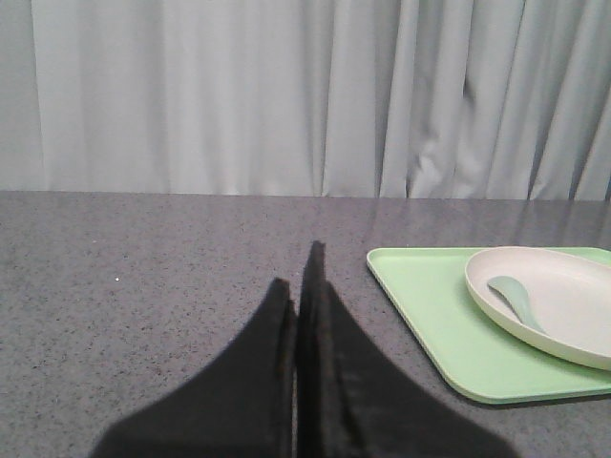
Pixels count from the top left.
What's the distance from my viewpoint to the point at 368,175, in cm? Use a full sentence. Relative to the camera, the point at 368,175 sits at a depth of 83.5 cm.
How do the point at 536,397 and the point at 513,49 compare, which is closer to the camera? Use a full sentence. Of the point at 536,397 and the point at 513,49, the camera is closer to the point at 536,397.
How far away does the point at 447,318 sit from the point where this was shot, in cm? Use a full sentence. The camera sees the point at 447,318 at a depth of 49.0 cm.
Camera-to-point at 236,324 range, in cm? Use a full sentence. The distance from the camera to the point at 236,324 is 45.1 cm.
